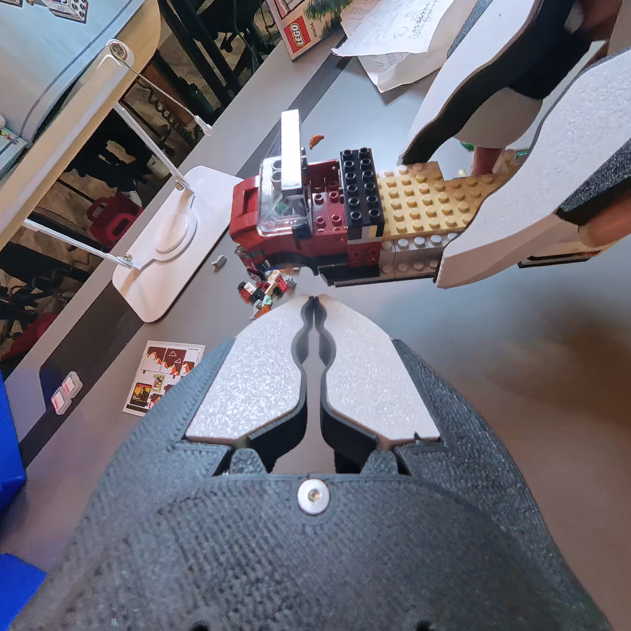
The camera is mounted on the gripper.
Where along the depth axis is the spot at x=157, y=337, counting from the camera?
32 centimeters from the camera.
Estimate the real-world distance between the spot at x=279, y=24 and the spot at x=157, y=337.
I get 46 centimeters.
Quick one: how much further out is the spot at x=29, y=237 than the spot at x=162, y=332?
Looks like 250 centimeters.
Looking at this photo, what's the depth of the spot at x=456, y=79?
12 centimeters from the camera.
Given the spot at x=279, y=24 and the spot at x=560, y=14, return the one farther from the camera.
Looks like the spot at x=279, y=24.
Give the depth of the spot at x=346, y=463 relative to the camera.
The spot at x=346, y=463 sits about 19 centimeters away.
